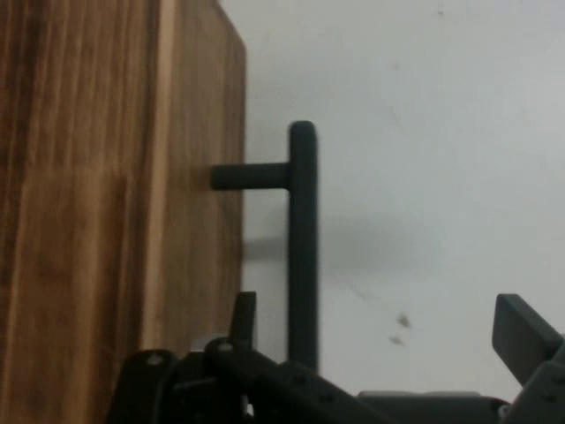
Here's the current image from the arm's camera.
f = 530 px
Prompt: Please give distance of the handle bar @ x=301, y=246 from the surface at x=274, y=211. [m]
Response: 0.091 metres.

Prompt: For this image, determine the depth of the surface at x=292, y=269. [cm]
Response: 25.8 centimetres.

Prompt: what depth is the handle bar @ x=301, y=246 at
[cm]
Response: 25.8 centimetres.

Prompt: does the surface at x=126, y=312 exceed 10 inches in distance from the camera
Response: Nope.

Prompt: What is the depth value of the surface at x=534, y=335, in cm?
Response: 14.2 centimetres.

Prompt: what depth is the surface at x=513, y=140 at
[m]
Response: 0.315 metres.

